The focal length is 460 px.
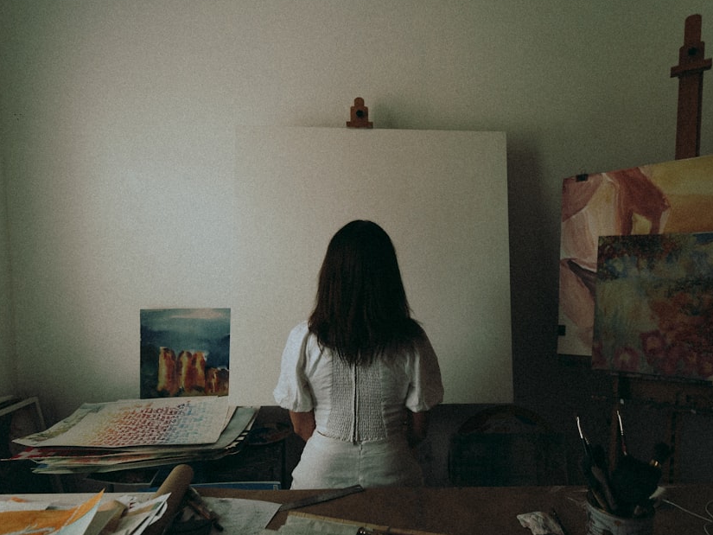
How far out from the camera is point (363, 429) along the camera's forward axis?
1242 mm

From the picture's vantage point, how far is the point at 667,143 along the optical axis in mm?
2040

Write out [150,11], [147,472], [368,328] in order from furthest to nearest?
[150,11], [147,472], [368,328]

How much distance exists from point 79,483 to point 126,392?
17.5 inches

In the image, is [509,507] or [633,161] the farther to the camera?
[633,161]

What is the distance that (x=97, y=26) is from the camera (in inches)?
76.4

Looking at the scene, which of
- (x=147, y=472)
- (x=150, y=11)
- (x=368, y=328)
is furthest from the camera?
(x=150, y=11)

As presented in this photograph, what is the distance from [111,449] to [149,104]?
1.35m

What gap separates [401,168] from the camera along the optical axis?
186cm

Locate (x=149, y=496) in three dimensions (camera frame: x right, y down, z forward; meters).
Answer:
(-0.44, 0.49, 0.99)

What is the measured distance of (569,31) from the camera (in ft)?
6.61

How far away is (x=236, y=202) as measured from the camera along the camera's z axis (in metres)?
1.82

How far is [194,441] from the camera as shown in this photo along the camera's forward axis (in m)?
1.58

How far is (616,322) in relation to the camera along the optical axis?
5.48ft

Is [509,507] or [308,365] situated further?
[308,365]

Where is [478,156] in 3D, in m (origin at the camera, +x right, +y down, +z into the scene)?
(0.50, -0.45, 1.87)

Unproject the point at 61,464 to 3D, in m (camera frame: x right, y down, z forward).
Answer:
(-0.95, 0.64, 1.51)

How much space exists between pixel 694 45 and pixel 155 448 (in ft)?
7.70

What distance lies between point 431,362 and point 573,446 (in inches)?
48.7

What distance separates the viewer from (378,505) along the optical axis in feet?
3.16

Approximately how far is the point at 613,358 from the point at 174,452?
1.61 metres

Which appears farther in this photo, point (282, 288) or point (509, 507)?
point (282, 288)

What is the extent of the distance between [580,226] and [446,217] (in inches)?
20.9
